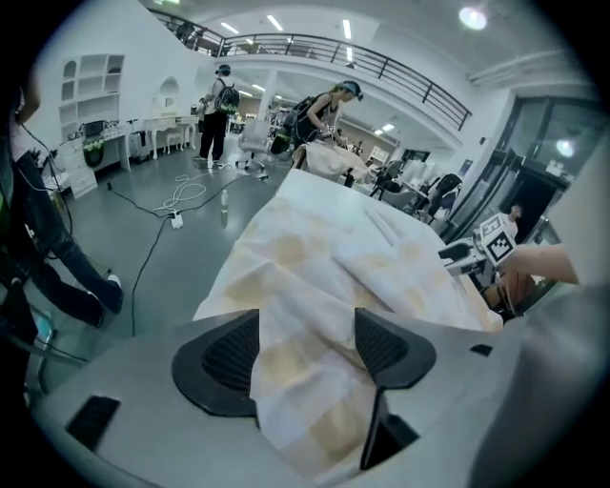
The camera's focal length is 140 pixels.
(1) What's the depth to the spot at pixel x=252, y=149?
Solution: ~2153 millimeters
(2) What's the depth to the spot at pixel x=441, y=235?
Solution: ~2745 millimeters
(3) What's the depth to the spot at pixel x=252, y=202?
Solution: ~1592 millimeters
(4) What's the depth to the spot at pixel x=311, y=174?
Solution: ~476 millimeters
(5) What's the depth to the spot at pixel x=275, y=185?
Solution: ~2153 millimeters
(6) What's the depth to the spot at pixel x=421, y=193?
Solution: ~2543 millimeters
